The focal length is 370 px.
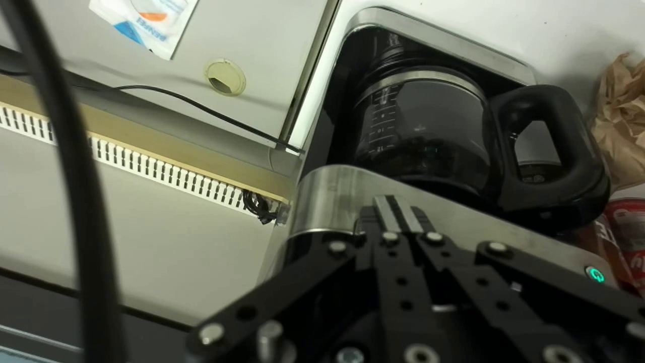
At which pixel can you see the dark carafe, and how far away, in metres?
(423, 134), 0.269 metres

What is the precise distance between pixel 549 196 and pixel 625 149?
0.648 ft

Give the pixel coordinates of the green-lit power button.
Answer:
(594, 273)

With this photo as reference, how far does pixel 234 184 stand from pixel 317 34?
257 mm

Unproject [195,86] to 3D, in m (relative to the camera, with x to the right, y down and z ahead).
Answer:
(-0.209, -0.159, 0.612)

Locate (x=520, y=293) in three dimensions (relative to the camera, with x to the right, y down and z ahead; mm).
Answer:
(60, 34, 112)

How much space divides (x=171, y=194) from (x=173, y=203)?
0.056ft

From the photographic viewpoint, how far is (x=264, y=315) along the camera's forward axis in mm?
91

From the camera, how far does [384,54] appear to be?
1.121 ft

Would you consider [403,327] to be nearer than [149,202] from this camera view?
Yes

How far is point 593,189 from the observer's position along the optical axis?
227 mm

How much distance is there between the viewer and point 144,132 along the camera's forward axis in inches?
22.40

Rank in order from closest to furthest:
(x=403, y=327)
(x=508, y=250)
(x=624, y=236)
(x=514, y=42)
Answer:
(x=403, y=327) < (x=508, y=250) < (x=514, y=42) < (x=624, y=236)

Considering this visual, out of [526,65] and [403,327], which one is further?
[526,65]

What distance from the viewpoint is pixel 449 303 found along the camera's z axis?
0.343 ft

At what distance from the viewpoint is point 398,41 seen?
330 millimetres

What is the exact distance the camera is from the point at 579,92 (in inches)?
14.78

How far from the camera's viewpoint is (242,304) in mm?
95

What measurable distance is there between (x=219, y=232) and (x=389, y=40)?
0.398 metres
